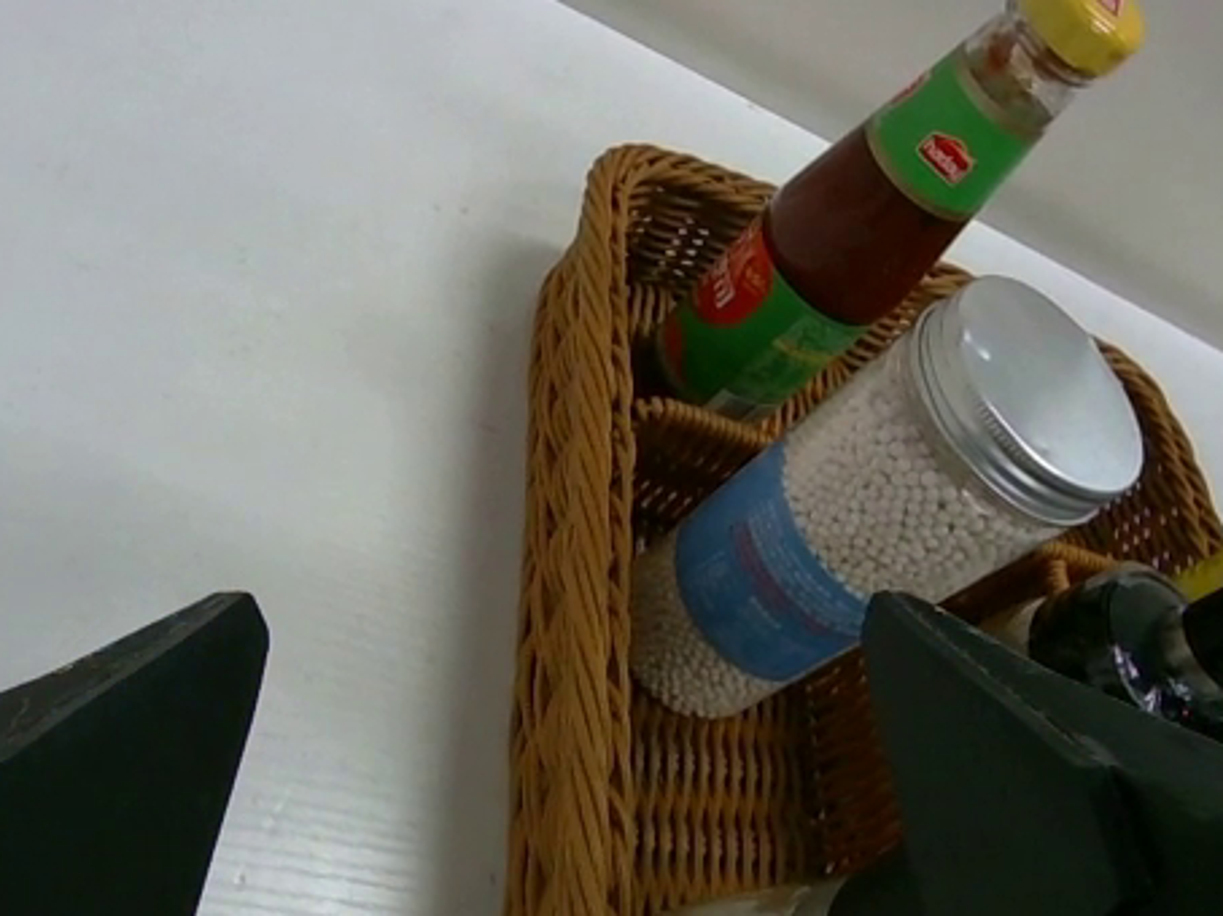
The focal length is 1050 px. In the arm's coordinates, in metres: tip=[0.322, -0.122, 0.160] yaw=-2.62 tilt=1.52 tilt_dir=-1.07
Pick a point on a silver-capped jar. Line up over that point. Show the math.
Silver-capped jar: at (984, 437)
Where the gripper would land: (280, 885)
Gap right in the picture ~ 0.093 m
Gap up in the picture ~ 0.064 m
Picture right, in the arm's axes = (cos(yaw), sin(yaw)) = (cos(-2.62), sin(-2.62)) = (-0.867, -0.498)
Picture up, in the arm's axes = (-sin(yaw), cos(yaw)) = (0.498, -0.867)
Move = gap right * picture right + gap up * picture up = 0.093 * (-0.867, -0.498) + 0.064 * (0.498, -0.867) = (-0.049, -0.102) m
Target = tip + move = (0.322, -0.122) + (-0.049, -0.102) = (0.273, -0.224) m
Length of the move = sqrt((-0.049)**2 + (-0.102)**2) = 0.113 m
Already lined up (within 0.02 m)? 0.113 >= 0.02, so no
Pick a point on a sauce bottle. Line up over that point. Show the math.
Sauce bottle: at (841, 243)
Where the gripper would land: (280, 885)
Gap right in the picture ~ 0.104 m
Gap up in the picture ~ 0.169 m
Picture right, in the arm's axes = (cos(yaw), sin(yaw)) = (cos(-2.62), sin(-2.62)) = (-0.867, -0.498)
Picture up, in the arm's axes = (-sin(yaw), cos(yaw)) = (0.498, -0.867)
Move = gap right * picture right + gap up * picture up = 0.104 * (-0.867, -0.498) + 0.169 * (0.498, -0.867) = (-0.006, -0.198) m
Target = tip + move = (0.322, -0.122) + (-0.006, -0.198) = (0.316, -0.320) m
Length of the move = sqrt((-0.006)**2 + (-0.198)**2) = 0.198 m
Already lined up (within 0.02 m)? 0.198 >= 0.02, so no
